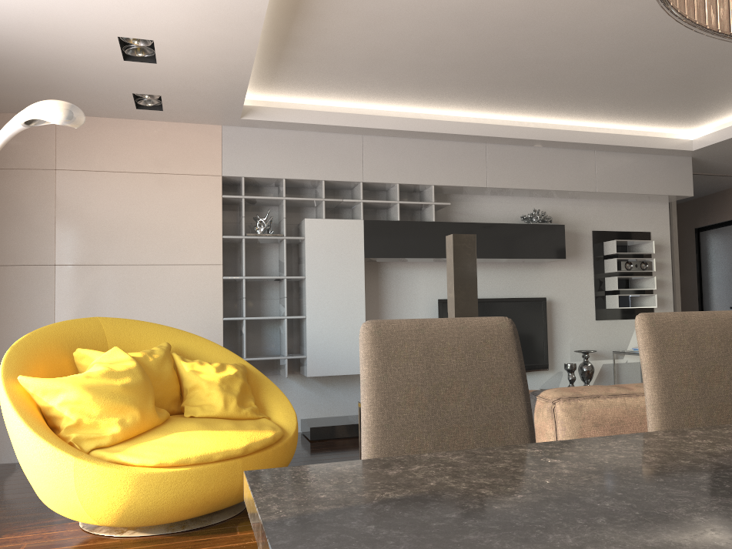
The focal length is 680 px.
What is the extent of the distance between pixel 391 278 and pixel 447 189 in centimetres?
95

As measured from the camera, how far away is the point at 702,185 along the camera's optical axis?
26.7 ft

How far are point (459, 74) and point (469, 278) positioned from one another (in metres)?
2.75

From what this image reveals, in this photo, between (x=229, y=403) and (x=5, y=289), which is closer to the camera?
(x=229, y=403)

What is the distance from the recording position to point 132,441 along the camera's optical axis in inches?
127

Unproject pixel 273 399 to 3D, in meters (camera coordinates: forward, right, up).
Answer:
(4.06, -0.54, -0.73)

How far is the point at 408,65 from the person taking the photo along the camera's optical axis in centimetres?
467

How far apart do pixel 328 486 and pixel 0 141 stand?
2.50 m

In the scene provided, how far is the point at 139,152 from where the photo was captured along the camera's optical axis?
209 inches

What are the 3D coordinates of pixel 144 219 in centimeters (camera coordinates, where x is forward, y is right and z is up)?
(529, -166, 41)

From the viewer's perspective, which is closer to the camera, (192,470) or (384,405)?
(384,405)

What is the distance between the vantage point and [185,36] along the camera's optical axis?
3762mm

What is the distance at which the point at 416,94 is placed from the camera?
527 centimetres

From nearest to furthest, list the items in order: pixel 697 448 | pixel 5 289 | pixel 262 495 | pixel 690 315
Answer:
pixel 262 495 < pixel 697 448 < pixel 690 315 < pixel 5 289

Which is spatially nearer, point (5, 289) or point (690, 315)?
point (690, 315)

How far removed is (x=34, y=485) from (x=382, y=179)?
3.57 meters

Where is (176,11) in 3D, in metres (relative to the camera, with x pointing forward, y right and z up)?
(3.45, -0.93, 1.30)

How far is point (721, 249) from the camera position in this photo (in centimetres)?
858

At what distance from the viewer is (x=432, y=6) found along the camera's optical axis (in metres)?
3.76

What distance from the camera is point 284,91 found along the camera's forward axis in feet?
17.1

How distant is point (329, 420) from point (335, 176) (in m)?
2.03

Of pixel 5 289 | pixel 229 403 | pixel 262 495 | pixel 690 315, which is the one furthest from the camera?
pixel 5 289

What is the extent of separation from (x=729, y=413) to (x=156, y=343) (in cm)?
328
